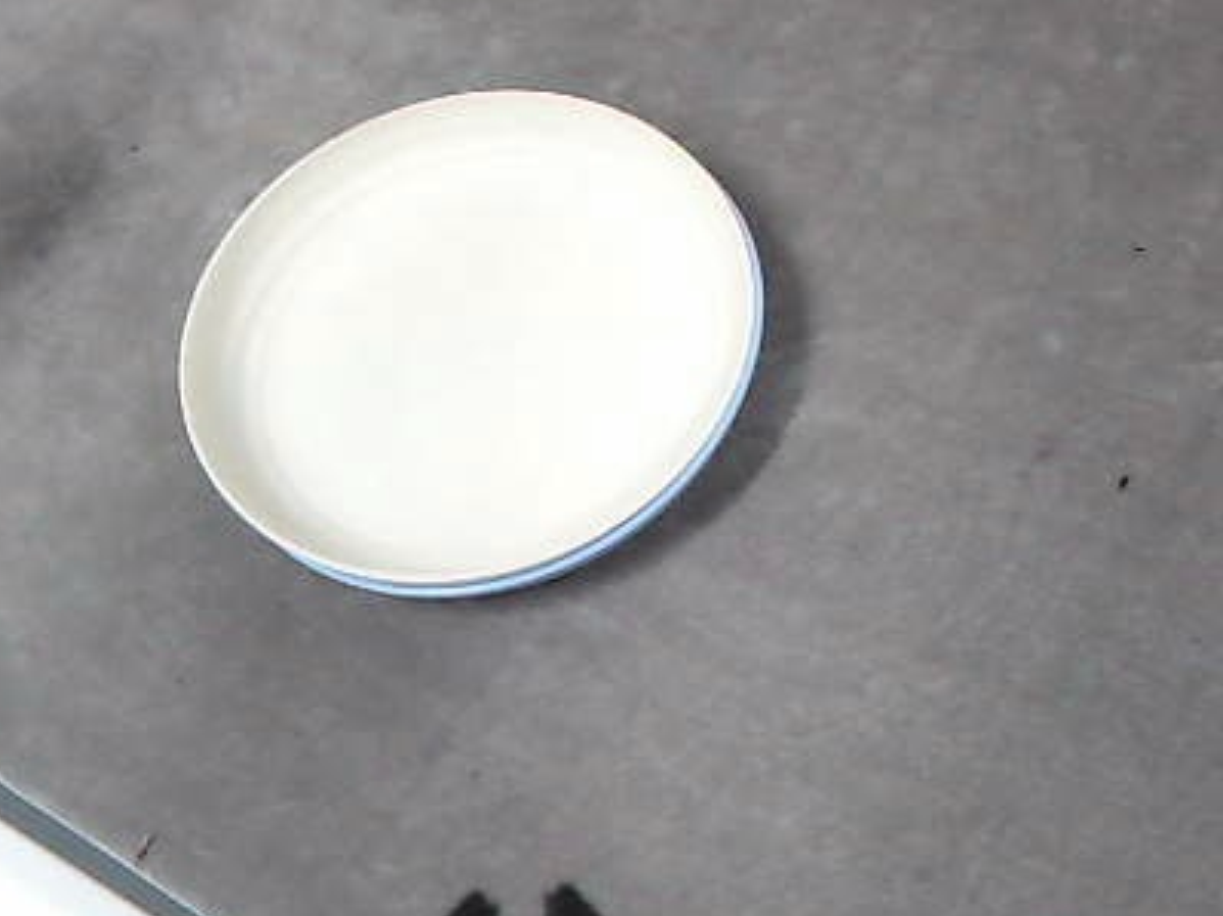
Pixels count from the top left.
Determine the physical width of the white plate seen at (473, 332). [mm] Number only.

196

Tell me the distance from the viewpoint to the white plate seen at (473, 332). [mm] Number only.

498

